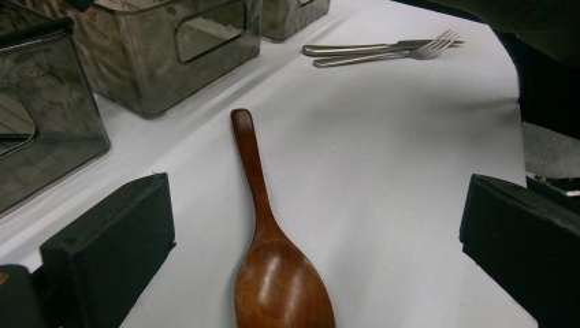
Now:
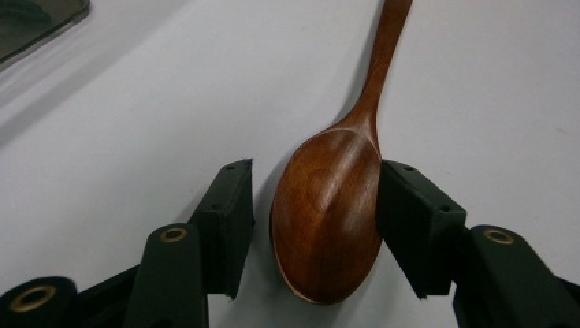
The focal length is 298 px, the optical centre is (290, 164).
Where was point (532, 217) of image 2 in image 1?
[456, 311]
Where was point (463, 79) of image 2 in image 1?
[394, 195]
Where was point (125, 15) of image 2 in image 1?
[135, 152]
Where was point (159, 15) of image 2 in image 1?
[161, 151]
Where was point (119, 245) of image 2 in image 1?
out of view
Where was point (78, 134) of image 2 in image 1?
hidden
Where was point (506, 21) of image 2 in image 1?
[428, 148]
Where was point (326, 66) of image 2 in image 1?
[286, 187]
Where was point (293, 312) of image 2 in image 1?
out of view
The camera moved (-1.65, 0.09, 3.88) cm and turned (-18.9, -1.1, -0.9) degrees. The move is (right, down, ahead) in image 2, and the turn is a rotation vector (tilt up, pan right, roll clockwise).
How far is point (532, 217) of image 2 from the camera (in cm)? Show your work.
Match in image 1: (456, 311)
Lens distortion: small
With the camera's turn undone = (456, 311) rotated by (18.9, 1.1, 0.9) degrees = (445, 206)
Parallax in x = 445 - 532 = -87 px
Pixels from centre = 445 - 290 = 155 px
Depth = (focal length * move right - pixels from centre * move ahead) / parallax = (298 * (-1.65) - 155 * 3.88) / (-87) = (-491.7 - 601.4) / (-87) = -1093.1 / (-87) = 12.6 cm
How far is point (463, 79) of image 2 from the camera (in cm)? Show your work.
Match in image 1: (394, 195)
Lens distortion: small
With the camera's turn undone = (394, 195) rotated by (18.9, 1.1, 0.9) degrees = (403, 97)
Parallax in x = 403 - 463 = -60 px
Pixels from centre = 403 - 290 = 113 px
Depth = (focal length * move right - pixels from centre * move ahead) / parallax = (298 * (-1.65) - 113 * 3.88) / (-60) = (-491.7 - 438.44) / (-60) = -930.14 / (-60) = 15.5 cm
